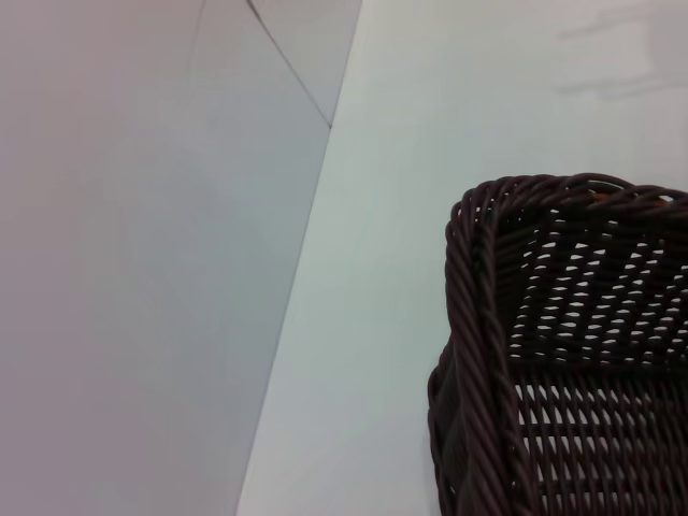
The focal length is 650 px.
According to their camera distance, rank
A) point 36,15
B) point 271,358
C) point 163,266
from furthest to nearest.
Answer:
point 271,358, point 163,266, point 36,15

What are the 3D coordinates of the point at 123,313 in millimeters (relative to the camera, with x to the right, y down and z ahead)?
(-127, 31, 392)

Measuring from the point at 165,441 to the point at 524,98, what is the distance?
387mm

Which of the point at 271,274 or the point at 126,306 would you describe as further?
the point at 271,274

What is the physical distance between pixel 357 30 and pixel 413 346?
398mm

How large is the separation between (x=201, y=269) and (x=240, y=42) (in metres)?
0.183

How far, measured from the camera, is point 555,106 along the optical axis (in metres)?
0.527

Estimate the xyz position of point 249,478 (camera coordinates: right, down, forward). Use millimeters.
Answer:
(-63, 159, 479)

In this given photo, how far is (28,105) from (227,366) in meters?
0.230

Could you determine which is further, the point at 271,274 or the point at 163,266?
the point at 271,274

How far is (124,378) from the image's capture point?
15.46 inches

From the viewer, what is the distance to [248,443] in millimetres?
504

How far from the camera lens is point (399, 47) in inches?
26.25

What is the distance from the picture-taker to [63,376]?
0.352 meters

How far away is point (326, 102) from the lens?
0.647m

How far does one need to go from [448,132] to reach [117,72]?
291 millimetres

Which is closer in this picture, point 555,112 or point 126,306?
point 126,306

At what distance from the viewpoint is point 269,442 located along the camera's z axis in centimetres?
49.1

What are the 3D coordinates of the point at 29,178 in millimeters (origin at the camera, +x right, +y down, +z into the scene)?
(-155, -41, 333)

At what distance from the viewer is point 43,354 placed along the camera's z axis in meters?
0.341

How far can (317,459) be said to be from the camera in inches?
18.26

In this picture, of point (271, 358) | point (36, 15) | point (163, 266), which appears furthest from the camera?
point (271, 358)

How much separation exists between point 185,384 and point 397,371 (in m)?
0.148
